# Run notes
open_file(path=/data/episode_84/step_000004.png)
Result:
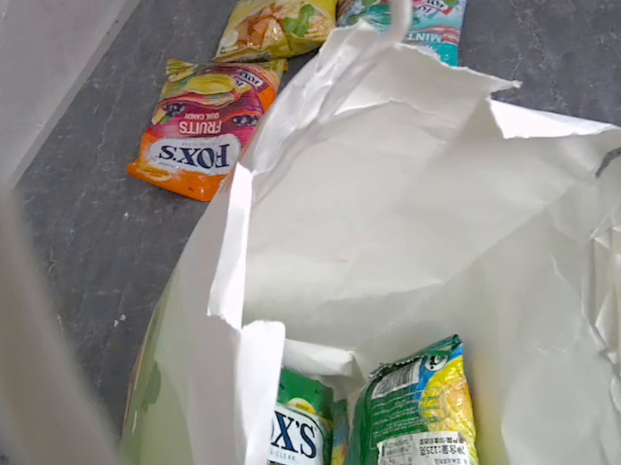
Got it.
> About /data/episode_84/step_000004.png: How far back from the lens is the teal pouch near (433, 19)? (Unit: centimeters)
52.1 cm.
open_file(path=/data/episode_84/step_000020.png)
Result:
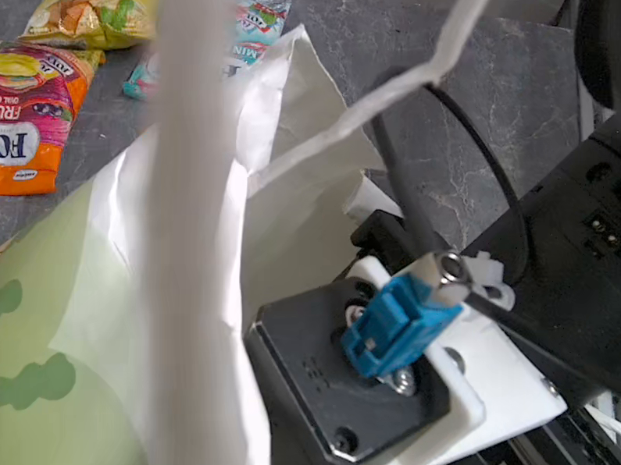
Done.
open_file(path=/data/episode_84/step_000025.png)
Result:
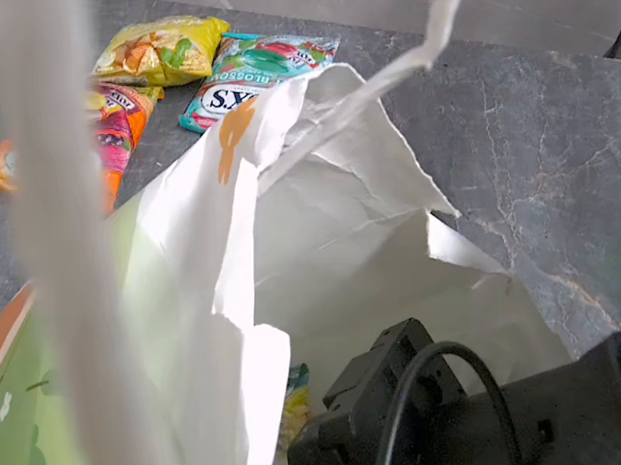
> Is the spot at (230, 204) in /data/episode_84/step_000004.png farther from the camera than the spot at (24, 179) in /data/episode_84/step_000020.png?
No.
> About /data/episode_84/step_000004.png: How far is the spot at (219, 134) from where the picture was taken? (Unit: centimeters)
49.6 cm.
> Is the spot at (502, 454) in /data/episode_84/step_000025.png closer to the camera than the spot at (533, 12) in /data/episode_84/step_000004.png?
Yes.
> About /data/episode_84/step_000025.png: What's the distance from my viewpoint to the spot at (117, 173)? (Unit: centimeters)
46.0 cm.
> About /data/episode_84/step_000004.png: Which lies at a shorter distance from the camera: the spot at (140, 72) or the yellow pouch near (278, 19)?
The yellow pouch near (278, 19).
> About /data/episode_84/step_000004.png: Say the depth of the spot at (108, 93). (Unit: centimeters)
60.1 cm.
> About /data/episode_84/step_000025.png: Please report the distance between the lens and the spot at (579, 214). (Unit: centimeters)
45.6 cm.
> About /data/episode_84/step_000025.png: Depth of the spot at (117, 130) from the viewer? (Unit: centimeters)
47.9 cm.
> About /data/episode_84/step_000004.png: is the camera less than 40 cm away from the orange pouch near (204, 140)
No.
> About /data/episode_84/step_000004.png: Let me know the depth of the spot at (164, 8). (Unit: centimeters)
67.4 cm.
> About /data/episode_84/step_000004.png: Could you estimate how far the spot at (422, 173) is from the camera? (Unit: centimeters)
21.8 cm.
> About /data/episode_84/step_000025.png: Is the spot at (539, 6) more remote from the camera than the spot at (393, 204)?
Yes.
